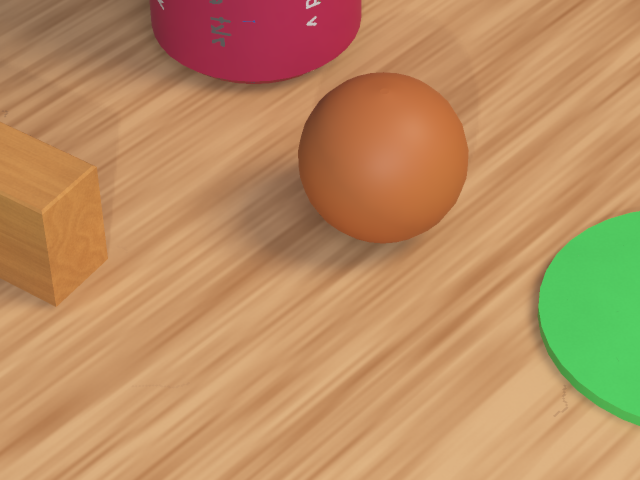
> Would you say pixel (294,17) sits under 300 millimetres away from the camera? (Y/N)
N
> From this vantage point, how far off is the ball seen at (383,157)? (in millimetres)
564 millimetres
> does pixel (578,225) exceed 300 millimetres in distance from the camera
(Y/N)
Y
